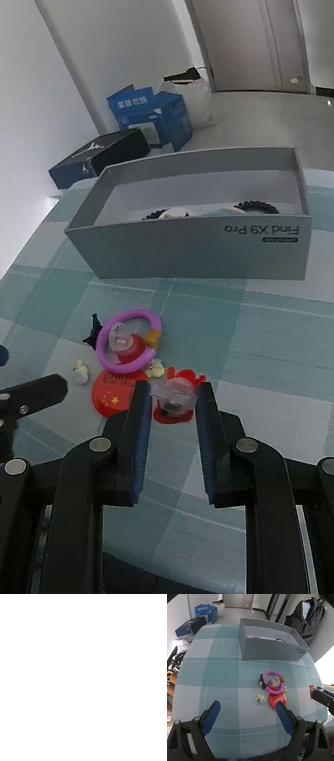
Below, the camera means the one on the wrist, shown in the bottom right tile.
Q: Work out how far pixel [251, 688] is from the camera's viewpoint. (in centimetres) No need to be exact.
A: 15 cm
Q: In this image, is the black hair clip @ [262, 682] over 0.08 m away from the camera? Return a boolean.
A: true
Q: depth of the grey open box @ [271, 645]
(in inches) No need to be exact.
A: 6 in
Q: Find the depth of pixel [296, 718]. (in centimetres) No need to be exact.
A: 7 cm
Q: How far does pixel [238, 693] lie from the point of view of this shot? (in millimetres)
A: 143 mm
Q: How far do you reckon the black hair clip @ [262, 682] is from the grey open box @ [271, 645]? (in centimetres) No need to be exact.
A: 8 cm
